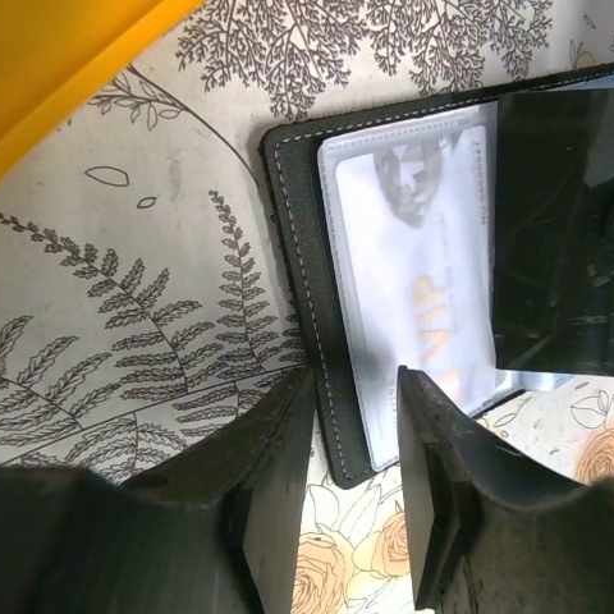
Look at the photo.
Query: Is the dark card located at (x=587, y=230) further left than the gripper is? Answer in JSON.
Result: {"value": false}
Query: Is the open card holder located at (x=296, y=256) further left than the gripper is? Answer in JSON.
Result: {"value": true}
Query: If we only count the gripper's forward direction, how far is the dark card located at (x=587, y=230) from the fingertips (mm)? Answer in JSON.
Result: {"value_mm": 39}
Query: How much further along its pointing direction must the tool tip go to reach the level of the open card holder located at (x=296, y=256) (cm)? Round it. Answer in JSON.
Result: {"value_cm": 2}
